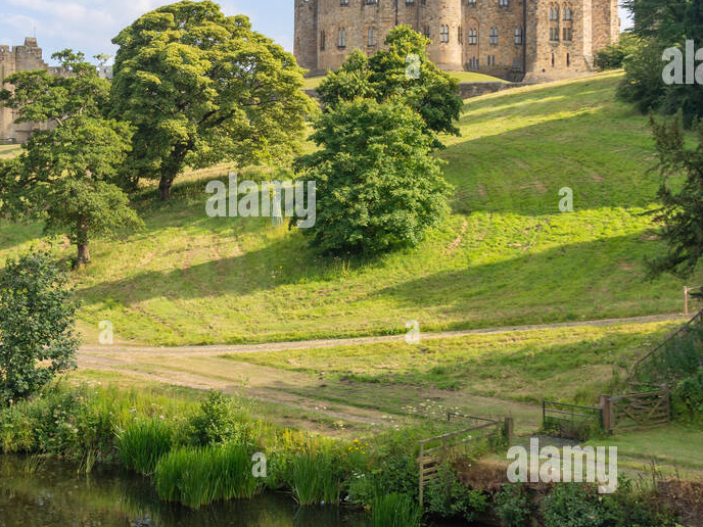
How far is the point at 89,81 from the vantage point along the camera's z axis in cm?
4985

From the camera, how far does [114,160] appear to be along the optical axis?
153ft

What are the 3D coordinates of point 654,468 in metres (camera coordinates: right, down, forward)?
(5.45, 3.70, 19.71)

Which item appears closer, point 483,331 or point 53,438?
point 53,438

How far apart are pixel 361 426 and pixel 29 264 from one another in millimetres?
10096

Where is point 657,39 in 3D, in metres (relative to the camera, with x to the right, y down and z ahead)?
(16.51, -12.18, 58.79)

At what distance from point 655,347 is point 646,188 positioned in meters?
19.6

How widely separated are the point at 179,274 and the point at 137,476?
21547 mm

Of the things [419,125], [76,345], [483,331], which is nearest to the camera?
[76,345]

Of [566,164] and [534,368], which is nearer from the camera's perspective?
[534,368]

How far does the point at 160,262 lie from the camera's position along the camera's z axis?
1849 inches

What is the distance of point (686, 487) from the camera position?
1862cm

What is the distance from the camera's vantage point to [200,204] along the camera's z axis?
54.1 meters

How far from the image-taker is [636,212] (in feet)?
143

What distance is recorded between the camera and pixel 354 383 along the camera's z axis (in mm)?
29039

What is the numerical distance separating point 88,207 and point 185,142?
343 inches

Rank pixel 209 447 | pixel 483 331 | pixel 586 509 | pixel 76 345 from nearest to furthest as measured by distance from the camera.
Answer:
pixel 586 509 → pixel 209 447 → pixel 76 345 → pixel 483 331

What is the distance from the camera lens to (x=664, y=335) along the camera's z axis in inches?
1166

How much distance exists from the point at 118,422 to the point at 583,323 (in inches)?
603

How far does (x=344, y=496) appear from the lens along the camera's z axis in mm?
21718

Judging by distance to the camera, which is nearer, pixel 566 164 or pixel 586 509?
pixel 586 509

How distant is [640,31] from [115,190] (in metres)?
43.1

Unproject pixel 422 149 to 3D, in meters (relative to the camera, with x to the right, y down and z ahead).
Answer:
(2.97, -4.83, 45.11)
